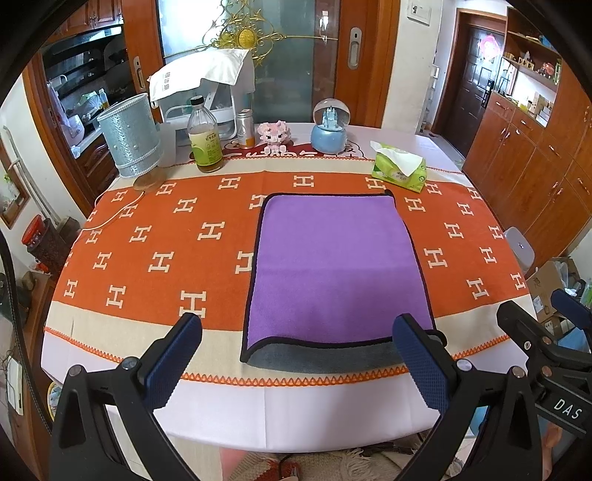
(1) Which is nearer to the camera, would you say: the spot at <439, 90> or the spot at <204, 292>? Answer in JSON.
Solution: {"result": "spot at <204, 292>"}
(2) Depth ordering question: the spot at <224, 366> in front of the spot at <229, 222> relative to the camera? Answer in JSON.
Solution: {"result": true}
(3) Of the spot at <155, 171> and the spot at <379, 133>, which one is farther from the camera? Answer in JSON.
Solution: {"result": "spot at <379, 133>"}
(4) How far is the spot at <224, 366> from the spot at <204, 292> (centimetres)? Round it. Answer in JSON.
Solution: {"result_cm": 12}
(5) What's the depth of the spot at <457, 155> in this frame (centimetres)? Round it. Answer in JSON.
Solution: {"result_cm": 221}
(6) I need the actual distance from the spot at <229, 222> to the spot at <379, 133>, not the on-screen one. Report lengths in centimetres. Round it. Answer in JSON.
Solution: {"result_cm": 63}
